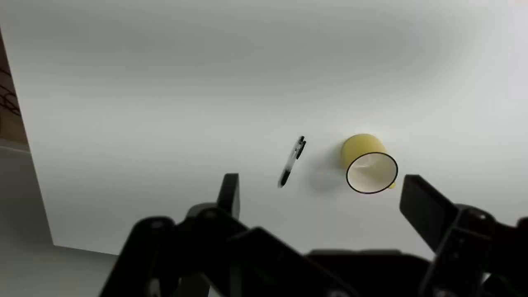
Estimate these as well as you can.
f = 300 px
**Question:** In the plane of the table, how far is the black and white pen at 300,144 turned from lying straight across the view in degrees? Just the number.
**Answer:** 70

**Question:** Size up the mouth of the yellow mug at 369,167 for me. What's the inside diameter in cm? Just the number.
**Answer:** 8.4

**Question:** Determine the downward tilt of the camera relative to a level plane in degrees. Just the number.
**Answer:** 58

